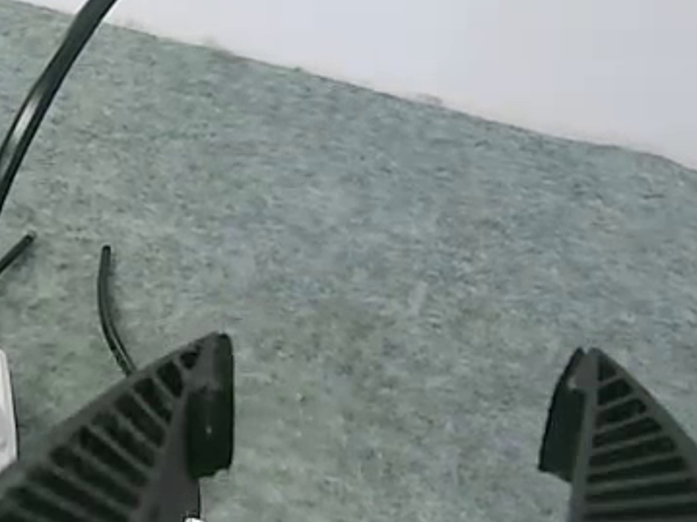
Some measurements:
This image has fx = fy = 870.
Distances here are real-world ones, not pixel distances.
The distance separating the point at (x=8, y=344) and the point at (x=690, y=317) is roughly 271 millimeters.
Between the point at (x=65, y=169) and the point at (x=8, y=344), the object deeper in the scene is the point at (x=65, y=169).
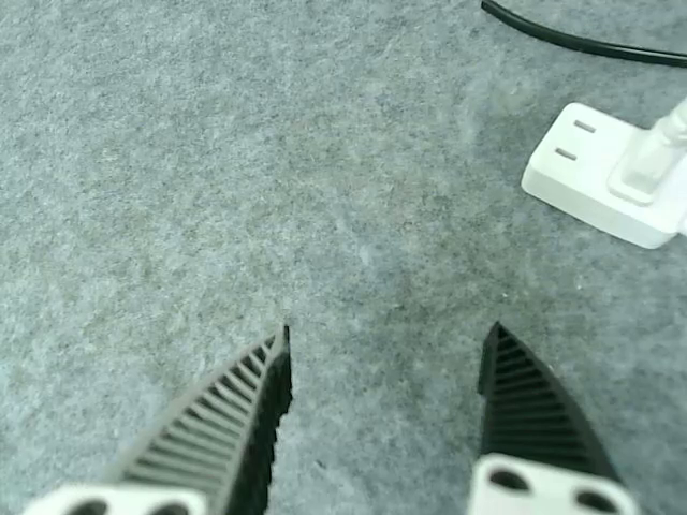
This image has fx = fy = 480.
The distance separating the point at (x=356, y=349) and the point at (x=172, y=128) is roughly 144 millimeters.
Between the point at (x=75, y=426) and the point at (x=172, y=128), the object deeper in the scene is the point at (x=172, y=128).
